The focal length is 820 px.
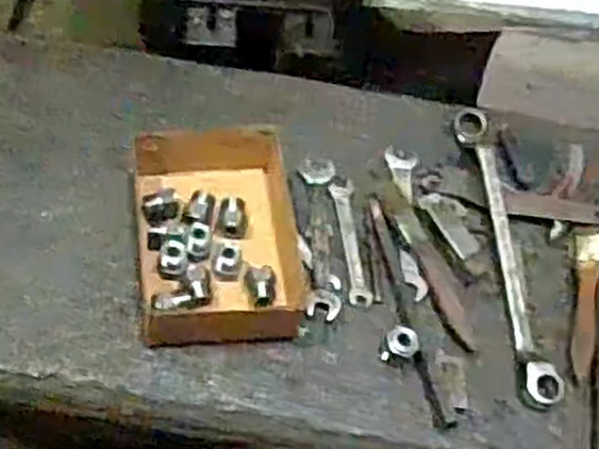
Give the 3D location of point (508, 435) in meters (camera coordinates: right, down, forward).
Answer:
(0.148, 0.153, 0.611)

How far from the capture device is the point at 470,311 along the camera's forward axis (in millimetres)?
648

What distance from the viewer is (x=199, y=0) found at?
79.1 centimetres

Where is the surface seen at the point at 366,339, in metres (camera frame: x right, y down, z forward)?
(0.049, 0.087, 0.626)

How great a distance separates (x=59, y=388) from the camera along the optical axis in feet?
1.85

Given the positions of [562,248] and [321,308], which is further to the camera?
[562,248]

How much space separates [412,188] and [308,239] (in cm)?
10.4

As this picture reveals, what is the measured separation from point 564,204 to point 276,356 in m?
0.28

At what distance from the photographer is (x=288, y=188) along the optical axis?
0.68 m

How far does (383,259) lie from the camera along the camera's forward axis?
0.66m

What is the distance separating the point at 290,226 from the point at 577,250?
23.1cm

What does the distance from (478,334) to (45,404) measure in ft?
1.06

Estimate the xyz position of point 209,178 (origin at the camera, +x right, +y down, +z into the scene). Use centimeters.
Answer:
(-7.4, -3.7, 66.0)

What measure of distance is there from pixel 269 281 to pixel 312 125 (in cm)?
17.5

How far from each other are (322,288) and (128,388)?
0.544 feet

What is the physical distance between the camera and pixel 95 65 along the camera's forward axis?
737 millimetres

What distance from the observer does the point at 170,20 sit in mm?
795

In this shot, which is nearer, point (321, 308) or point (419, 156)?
point (321, 308)

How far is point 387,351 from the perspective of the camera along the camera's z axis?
61.5cm

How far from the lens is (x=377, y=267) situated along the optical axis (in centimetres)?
65.4
